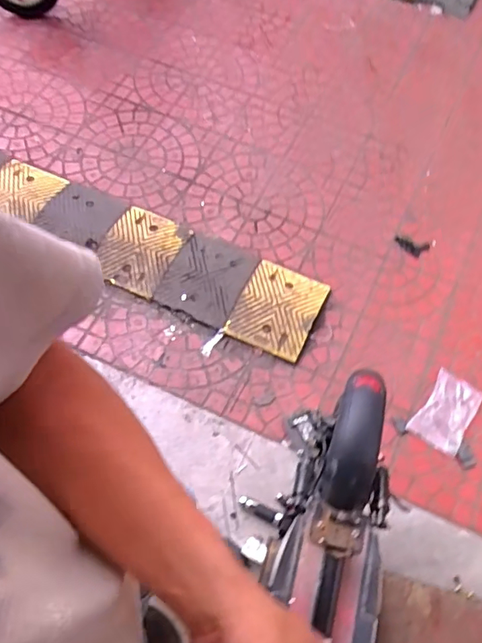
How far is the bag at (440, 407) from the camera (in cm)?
143.1
